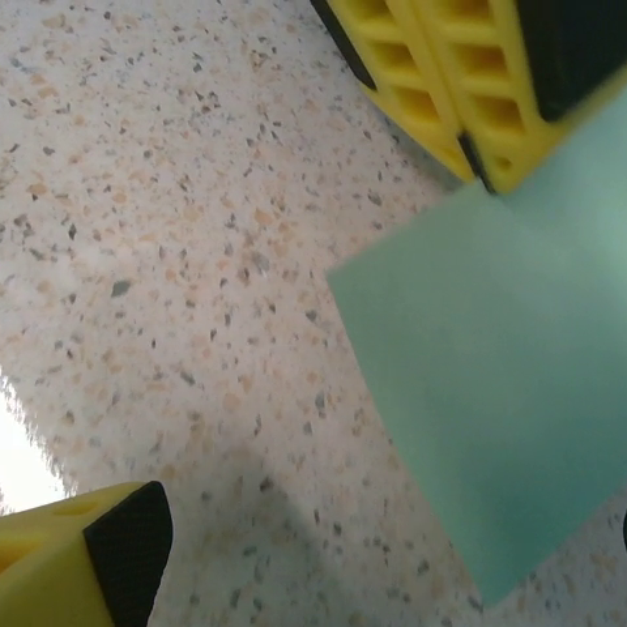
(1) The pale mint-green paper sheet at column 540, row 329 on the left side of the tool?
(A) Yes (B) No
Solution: B
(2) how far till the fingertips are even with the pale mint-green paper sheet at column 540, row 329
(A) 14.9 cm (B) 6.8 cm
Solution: B
